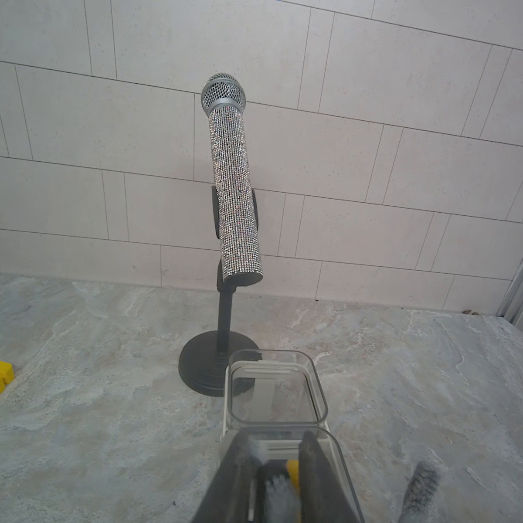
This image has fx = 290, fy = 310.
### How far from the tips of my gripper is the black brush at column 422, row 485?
281 mm

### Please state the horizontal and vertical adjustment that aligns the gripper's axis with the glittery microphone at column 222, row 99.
57 mm left and 104 mm up

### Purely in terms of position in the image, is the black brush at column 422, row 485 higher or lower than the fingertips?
lower

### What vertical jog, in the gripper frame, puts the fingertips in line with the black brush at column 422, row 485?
216 mm down

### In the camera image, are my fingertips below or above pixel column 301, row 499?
above

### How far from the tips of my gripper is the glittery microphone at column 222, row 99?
321 mm

